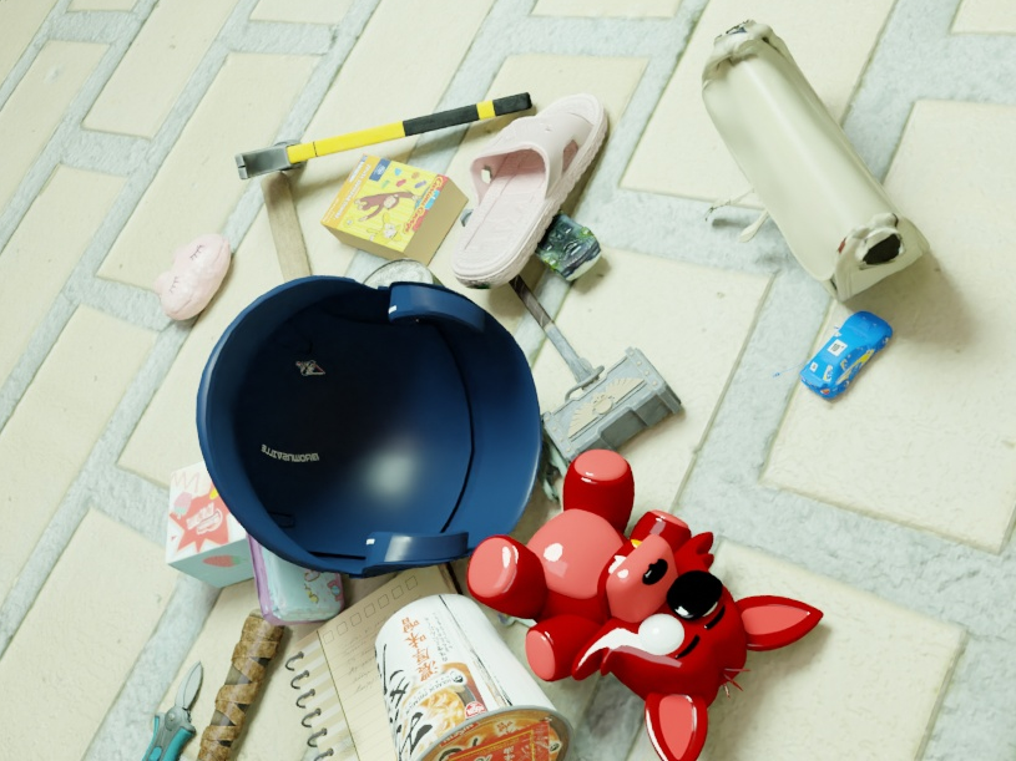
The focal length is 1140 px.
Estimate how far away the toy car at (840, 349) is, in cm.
83.0
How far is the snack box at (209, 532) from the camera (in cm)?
104.9
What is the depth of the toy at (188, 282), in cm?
128.3
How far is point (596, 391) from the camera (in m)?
0.983
